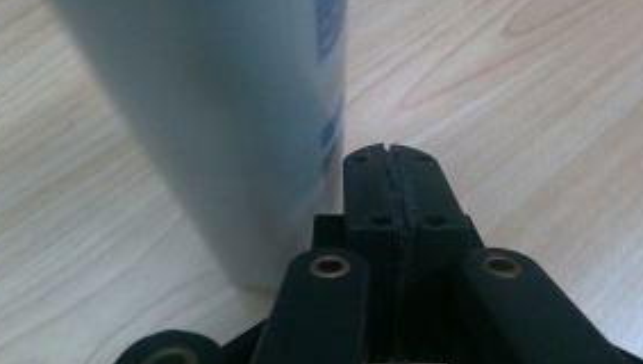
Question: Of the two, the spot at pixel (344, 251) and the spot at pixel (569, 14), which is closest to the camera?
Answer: The spot at pixel (344, 251).

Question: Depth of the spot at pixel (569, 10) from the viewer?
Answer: About 0.174 meters.

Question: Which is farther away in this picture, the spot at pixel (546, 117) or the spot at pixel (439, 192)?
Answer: The spot at pixel (546, 117).

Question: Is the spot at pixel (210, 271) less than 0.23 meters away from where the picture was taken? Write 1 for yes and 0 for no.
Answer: 1

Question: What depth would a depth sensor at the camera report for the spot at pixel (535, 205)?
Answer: About 0.139 meters.

